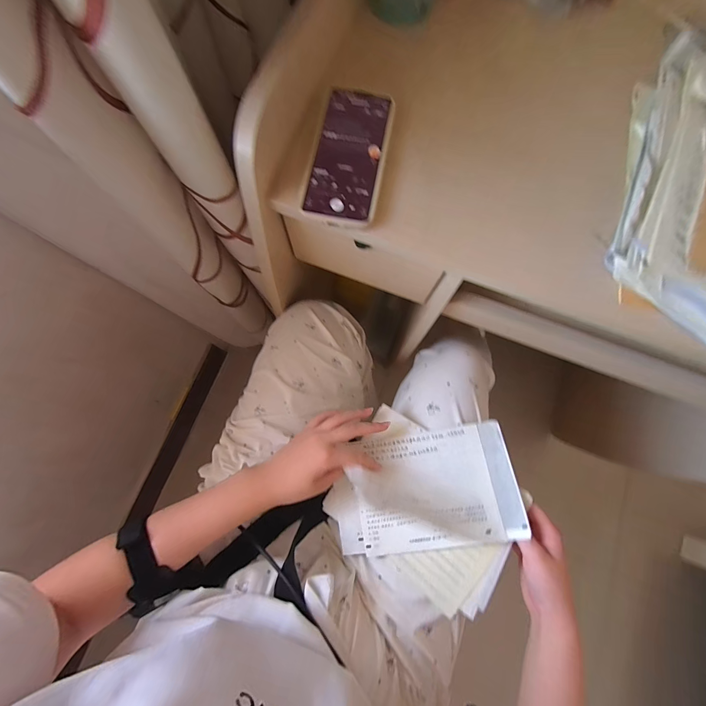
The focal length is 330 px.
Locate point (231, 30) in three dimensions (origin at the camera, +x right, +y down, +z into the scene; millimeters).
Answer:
(-142, -377, 380)

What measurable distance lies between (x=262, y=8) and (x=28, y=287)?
47.1cm

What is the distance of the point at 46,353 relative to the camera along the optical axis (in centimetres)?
51.8

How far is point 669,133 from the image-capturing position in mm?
334

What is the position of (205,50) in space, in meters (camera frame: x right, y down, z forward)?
(-0.170, -0.348, 0.374)

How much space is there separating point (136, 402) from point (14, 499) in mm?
254

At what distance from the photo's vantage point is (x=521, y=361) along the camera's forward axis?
1261 mm

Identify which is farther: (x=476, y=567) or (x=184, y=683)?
(x=476, y=567)

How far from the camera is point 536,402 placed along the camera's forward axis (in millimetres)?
1222

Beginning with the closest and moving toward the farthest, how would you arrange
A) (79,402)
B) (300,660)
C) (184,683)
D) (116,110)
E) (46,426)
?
(184,683), (300,660), (116,110), (46,426), (79,402)

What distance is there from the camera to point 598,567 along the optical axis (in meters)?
1.043

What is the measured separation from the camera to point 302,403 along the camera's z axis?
0.457 m

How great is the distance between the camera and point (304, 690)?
9.33 inches

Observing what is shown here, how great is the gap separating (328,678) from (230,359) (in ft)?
2.911

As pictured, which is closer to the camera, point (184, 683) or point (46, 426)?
point (184, 683)

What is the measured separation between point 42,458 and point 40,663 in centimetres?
45.2

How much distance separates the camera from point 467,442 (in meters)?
0.406

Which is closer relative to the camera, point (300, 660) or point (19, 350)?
point (300, 660)

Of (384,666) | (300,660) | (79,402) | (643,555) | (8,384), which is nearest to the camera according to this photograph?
(300,660)

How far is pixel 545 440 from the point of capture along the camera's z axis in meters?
1.199

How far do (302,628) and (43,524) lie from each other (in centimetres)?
56.3

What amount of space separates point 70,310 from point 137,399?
0.257 meters

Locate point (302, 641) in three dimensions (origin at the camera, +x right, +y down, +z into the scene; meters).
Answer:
(-0.045, 0.257, 0.290)
